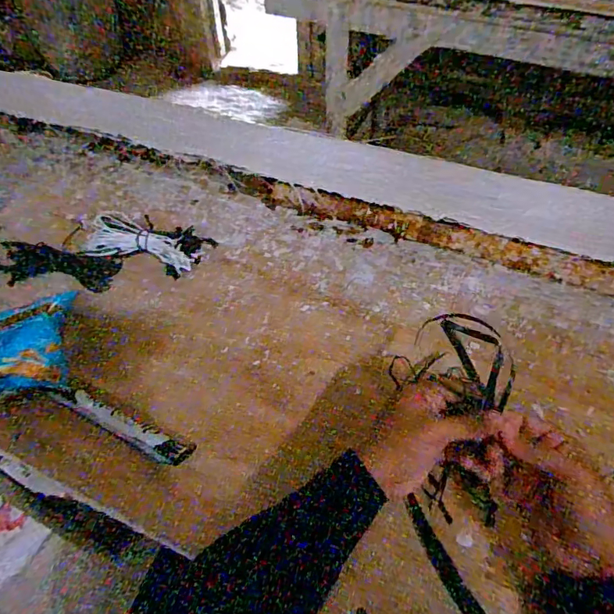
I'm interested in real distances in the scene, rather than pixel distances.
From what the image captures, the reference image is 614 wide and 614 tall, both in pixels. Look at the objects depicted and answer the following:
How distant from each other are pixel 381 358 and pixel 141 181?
1.595 ft

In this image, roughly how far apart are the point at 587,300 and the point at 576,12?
1012mm

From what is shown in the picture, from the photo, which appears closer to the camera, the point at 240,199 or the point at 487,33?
the point at 240,199

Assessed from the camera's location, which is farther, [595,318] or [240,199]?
[240,199]

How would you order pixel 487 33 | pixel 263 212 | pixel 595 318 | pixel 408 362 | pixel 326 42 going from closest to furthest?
pixel 408 362
pixel 595 318
pixel 263 212
pixel 487 33
pixel 326 42

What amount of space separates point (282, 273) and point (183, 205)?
208mm

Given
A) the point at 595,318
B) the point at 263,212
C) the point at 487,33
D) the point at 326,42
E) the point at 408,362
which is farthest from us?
the point at 326,42

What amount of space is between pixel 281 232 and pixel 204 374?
25.0cm

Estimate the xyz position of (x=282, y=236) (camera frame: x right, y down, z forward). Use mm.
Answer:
(-34, -99, 646)

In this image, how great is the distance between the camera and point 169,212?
67.5 centimetres

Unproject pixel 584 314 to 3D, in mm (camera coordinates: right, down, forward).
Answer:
(331, 9, 549)

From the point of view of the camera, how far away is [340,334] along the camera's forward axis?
0.537 meters

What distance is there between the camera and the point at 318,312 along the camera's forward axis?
55.8cm

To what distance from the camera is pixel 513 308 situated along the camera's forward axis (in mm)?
550

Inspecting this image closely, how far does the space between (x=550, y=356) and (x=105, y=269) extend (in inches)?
21.30

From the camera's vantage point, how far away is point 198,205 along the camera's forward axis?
69.4cm

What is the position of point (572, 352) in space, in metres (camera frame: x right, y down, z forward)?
(0.296, 0.051, 0.515)

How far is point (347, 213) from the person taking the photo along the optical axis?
0.647m

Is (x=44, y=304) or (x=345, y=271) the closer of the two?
(x=44, y=304)

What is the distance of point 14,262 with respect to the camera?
561mm

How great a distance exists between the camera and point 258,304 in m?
0.564

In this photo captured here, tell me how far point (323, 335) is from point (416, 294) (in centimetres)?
13.5

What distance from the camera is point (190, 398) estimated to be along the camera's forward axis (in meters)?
0.471
